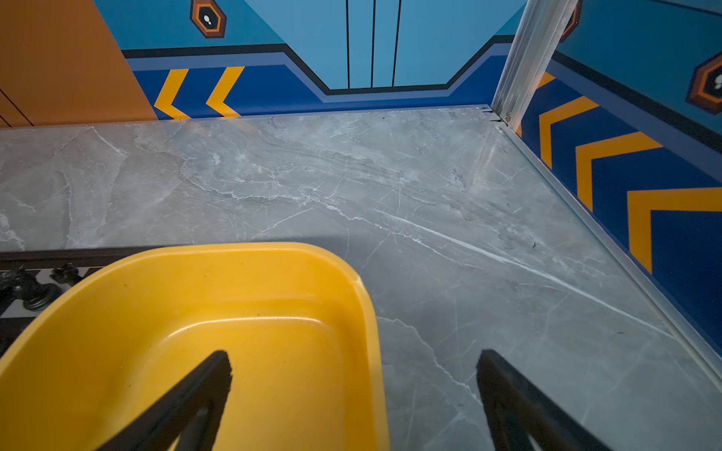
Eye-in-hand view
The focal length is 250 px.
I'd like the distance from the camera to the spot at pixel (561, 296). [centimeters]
Looks like 19 cm.
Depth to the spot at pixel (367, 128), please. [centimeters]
Somewhere near 36 cm.
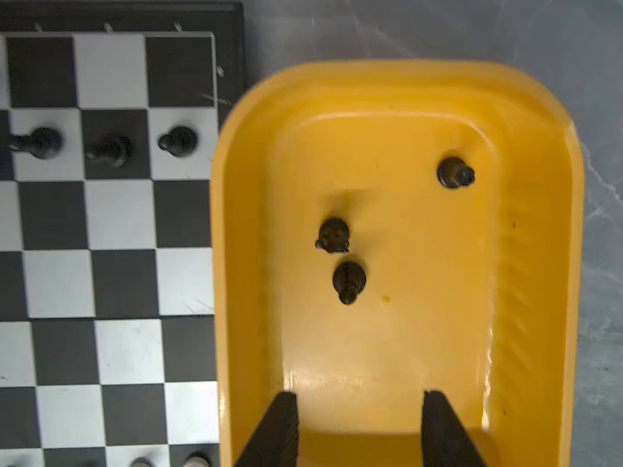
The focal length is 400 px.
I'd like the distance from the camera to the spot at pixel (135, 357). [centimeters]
Looks like 25 cm.
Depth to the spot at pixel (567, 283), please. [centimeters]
Somewhere near 17 cm.
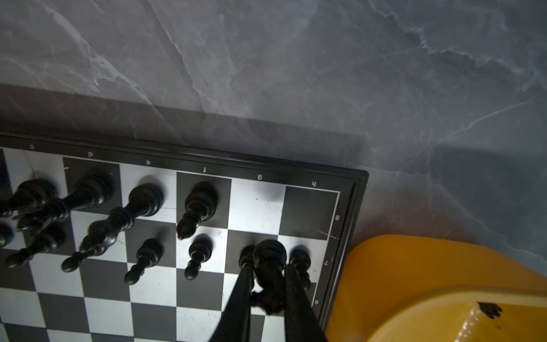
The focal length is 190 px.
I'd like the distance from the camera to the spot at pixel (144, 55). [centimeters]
Looks like 12 cm.
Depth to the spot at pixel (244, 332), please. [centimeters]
Somewhere near 6 cm.
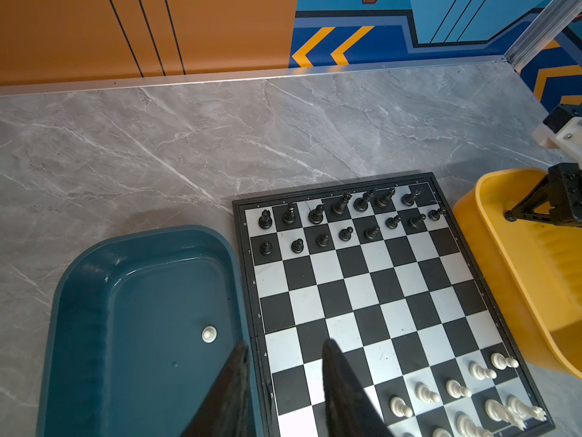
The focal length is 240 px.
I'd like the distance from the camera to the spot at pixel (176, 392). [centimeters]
Looks like 26 cm.
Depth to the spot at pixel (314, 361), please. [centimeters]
Somewhere near 27 cm.
